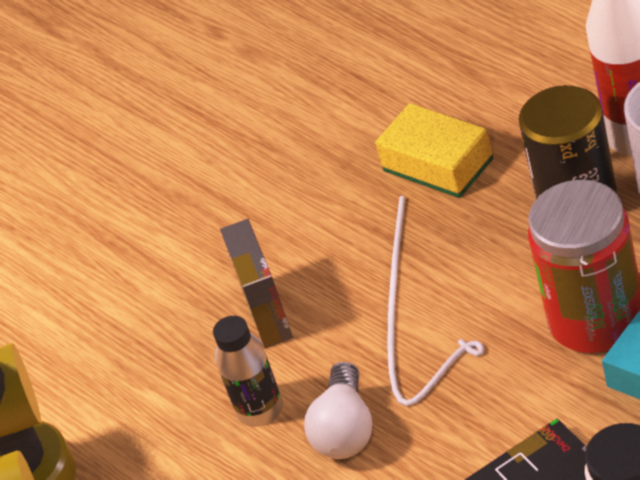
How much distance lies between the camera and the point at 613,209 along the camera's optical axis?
1.90 metres

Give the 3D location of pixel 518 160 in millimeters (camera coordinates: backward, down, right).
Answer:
(-2162, -74, 185)

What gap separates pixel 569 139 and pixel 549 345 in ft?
0.59

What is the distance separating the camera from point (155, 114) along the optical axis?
232.1 cm

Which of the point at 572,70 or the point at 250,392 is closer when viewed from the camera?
the point at 250,392

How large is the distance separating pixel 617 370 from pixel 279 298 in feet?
1.01

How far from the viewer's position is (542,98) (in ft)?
6.73

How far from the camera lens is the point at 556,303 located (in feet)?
6.38

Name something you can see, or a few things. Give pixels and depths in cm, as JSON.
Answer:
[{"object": "can", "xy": [565, 138], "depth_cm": 201.1}, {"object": "sponge", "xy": [434, 150], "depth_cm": 213.7}]

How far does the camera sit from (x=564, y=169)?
203.4 centimetres

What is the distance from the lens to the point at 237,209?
7.217 ft

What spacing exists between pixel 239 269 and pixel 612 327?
32.8 cm

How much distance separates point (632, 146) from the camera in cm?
202.6

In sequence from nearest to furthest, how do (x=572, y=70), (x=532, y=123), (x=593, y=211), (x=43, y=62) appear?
(x=593, y=211), (x=532, y=123), (x=572, y=70), (x=43, y=62)

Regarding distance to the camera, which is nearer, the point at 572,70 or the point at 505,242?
the point at 505,242

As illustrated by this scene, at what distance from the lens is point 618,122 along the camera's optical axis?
82.96 inches

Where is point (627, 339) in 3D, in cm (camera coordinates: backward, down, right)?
(-193.7, 8.3, 25.7)

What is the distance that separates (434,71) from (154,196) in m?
0.30
